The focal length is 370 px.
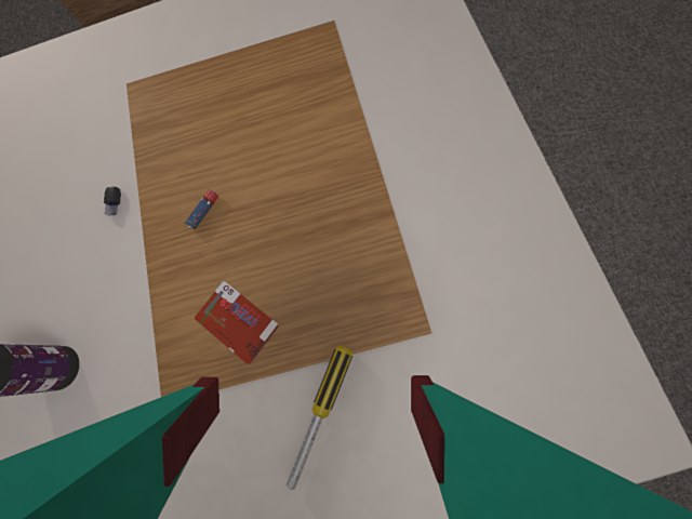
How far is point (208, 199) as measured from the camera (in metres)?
0.448

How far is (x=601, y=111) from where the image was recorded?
1.430m

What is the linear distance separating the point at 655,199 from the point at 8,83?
1778 millimetres

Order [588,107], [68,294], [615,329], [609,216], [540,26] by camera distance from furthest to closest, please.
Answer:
[540,26], [588,107], [609,216], [68,294], [615,329]

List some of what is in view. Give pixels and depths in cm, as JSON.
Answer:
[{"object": "bottle", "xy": [36, 369], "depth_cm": 37.7}, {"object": "battery", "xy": [201, 209], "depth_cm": 44.6}, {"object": "screwdriver", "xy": [322, 407], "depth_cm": 37.0}, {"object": "plug", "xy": [111, 200], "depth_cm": 46.5}, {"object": "card", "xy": [236, 322], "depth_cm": 42.0}]

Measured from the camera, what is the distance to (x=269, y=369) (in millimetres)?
404

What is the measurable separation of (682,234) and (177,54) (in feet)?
5.268

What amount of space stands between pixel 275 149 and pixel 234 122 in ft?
0.234

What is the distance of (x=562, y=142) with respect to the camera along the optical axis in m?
1.418

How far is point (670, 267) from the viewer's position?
4.152 feet

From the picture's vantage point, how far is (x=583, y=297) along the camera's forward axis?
38.8 cm

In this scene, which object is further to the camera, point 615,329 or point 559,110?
point 559,110

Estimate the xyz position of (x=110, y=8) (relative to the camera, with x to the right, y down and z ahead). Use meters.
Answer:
(-1.013, -1.083, 1.608)

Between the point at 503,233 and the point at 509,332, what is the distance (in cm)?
10.8

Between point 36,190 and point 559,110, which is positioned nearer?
point 36,190

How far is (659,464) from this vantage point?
34.5 cm

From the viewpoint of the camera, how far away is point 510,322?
39.0 centimetres

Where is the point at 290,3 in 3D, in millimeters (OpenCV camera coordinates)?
(-79, -361, 527)
